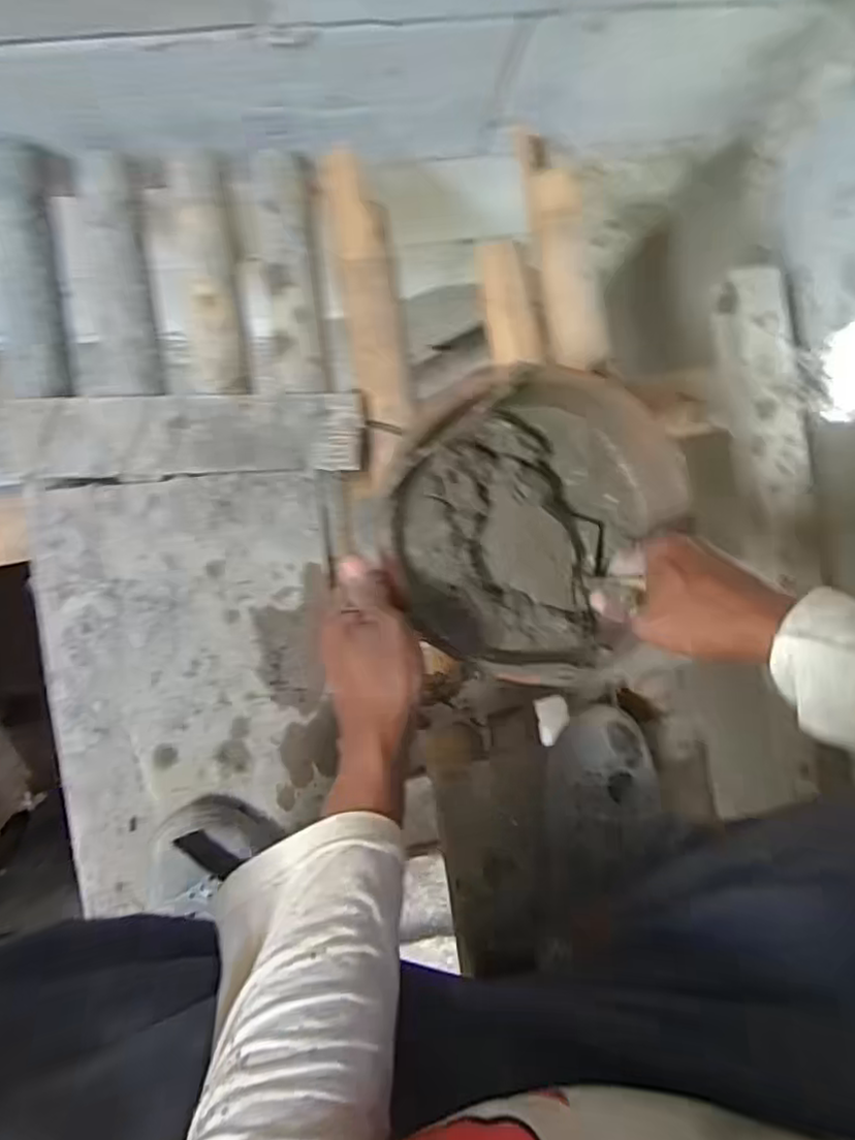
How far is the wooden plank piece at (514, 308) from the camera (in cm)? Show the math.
Opposite edges: (499, 239), (521, 362)
True span ≈ 12.4 cm
Span in the image = √((521 - 499)² + (362 - 239)²) = 125 px
Focal length ≈ 680 px
Distance = focal length × true span / span in the image = 680 × 12.4 / 125 = 67.5 cm
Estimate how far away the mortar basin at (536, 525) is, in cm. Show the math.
Opposite edges: (540, 365), (542, 688)
True span ≈ 25.7 cm
Span in the image = √((542 - 540)² + (688 - 365)²) = 323 px
Distance = focal length × true span / span in the image = 680 × 25.7 / 323 = 54.1 cm
